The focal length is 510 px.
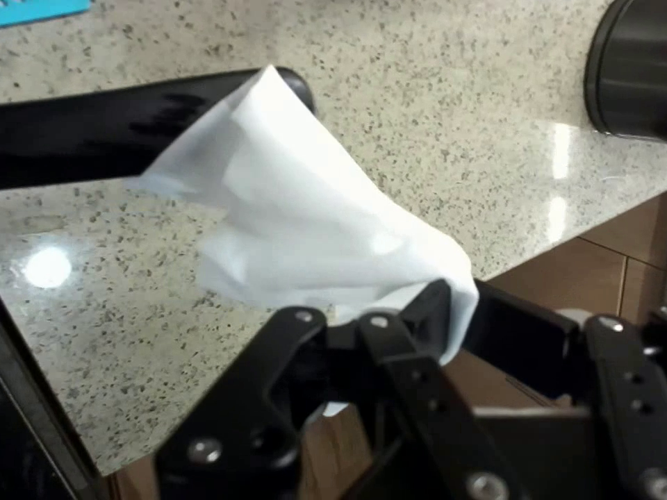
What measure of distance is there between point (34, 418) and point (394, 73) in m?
0.32

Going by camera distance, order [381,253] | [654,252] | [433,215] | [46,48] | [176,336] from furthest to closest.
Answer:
[654,252], [433,215], [176,336], [46,48], [381,253]

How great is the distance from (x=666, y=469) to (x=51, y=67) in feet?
1.05

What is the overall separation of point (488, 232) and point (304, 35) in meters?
0.26

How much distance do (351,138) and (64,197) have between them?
7.71 inches

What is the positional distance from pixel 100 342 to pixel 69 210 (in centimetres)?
9.3

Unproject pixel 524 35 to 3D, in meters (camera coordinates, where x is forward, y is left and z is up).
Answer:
(0.430, -0.165, 0.185)

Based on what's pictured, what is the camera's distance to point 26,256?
0.31 meters

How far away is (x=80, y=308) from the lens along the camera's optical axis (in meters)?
0.34

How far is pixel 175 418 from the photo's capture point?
0.40m

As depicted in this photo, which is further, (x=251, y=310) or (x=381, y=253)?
(x=251, y=310)

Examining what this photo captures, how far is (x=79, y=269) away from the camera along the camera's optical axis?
329mm

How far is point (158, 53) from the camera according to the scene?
0.31 metres

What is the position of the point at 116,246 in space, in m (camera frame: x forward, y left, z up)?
(0.335, 0.138, 0.002)

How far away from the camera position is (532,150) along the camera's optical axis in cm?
48.4

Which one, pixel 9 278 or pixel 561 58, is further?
pixel 561 58

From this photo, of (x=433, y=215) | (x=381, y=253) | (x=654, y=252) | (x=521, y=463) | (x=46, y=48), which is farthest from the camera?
(x=654, y=252)

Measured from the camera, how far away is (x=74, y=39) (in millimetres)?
285

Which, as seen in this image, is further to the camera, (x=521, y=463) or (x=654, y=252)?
(x=654, y=252)

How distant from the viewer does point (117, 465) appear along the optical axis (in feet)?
1.28

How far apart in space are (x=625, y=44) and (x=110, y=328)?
48.3 centimetres

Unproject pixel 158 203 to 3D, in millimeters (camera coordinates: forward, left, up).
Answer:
(338, 113, 30)

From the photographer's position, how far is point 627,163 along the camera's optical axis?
1.863 feet
